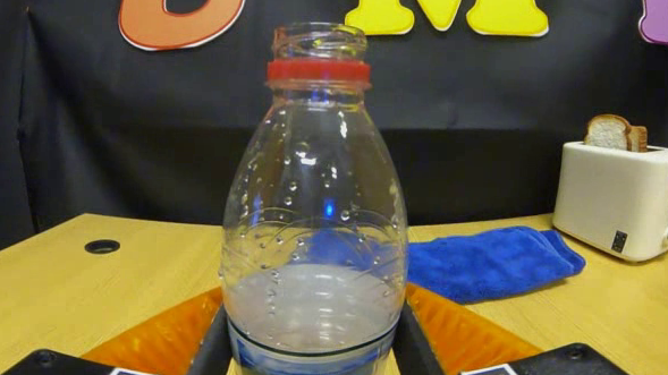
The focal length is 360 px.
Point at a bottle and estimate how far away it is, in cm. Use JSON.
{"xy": [312, 262], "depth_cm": 9.2}
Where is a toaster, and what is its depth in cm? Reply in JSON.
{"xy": [619, 186], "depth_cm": 33.6}
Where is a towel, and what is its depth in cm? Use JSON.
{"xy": [488, 265], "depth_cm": 33.4}
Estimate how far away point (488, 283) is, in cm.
30.7
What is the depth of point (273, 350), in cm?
9.0
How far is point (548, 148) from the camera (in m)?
0.490
